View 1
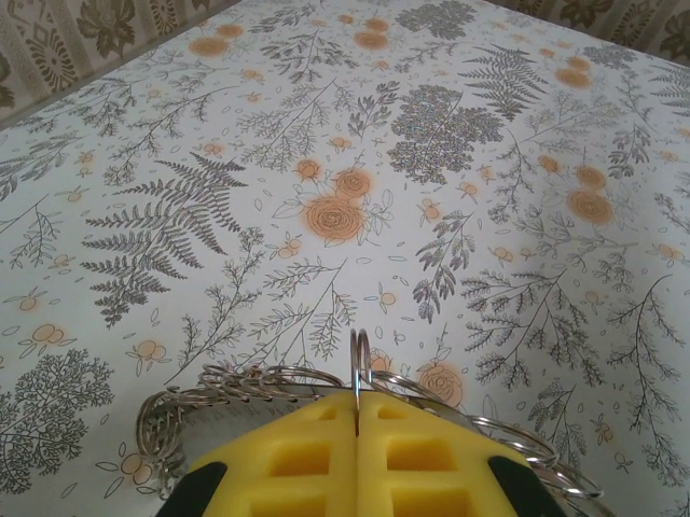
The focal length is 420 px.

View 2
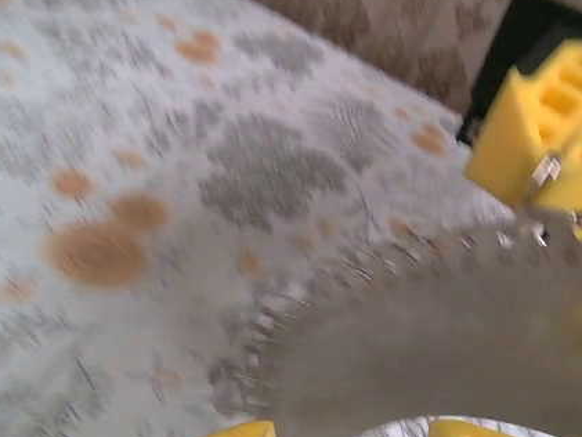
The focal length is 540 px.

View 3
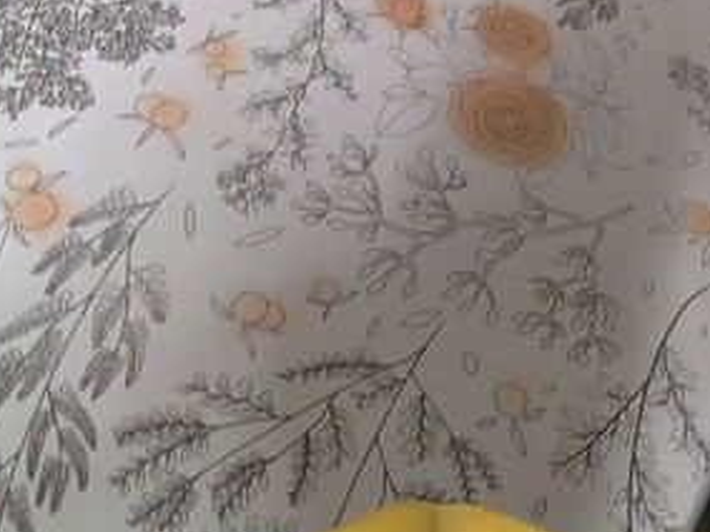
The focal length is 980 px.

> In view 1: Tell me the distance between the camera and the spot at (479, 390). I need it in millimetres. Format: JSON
{"result_mm": 248}
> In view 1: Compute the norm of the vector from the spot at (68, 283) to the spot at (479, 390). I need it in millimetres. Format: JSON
{"result_mm": 261}
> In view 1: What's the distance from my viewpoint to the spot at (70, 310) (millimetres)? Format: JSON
{"result_mm": 251}
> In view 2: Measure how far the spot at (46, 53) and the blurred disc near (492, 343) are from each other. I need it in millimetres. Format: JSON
{"result_mm": 390}
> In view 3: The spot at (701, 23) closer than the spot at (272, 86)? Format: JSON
{"result": false}
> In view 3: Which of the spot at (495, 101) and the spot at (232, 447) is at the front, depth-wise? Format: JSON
{"result": "spot at (232, 447)"}
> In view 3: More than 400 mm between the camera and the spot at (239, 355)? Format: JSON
{"result": false}
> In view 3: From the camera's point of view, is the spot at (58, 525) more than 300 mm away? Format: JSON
{"result": false}
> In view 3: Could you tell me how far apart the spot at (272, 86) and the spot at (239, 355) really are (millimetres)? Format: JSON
{"result_mm": 91}
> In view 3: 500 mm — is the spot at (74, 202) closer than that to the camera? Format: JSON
{"result": true}
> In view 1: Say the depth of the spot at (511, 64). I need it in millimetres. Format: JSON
{"result_mm": 489}
